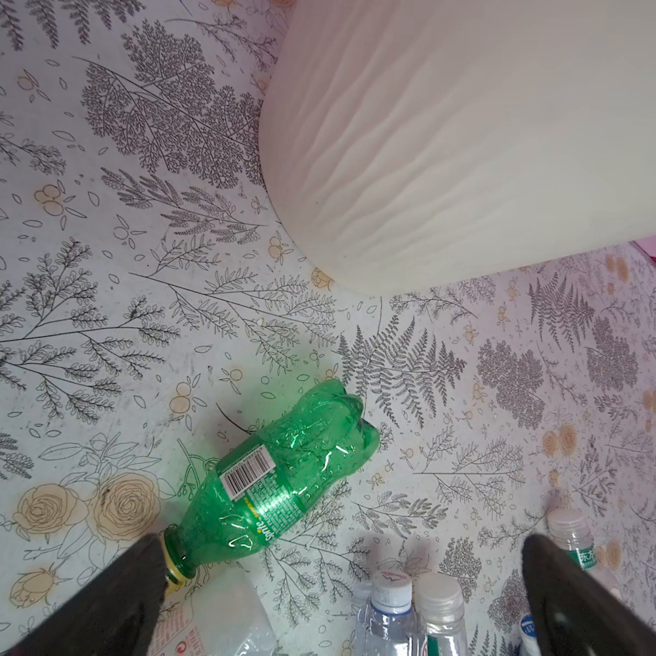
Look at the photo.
Prompt: Camera's-eye view: which sideways move, left or right, would risk hitting the green bottle at (265, 484)?
Response: left

Prompt: Would packing the white-capped bottle at (436, 595) away shrink the tally of items left of the gripper in the camera's view?
Response: no

Prompt: If the gripper shifted slightly right, as seen from its camera, would its distance to the green bottle at (265, 484) become larger or smaller?
Response: larger

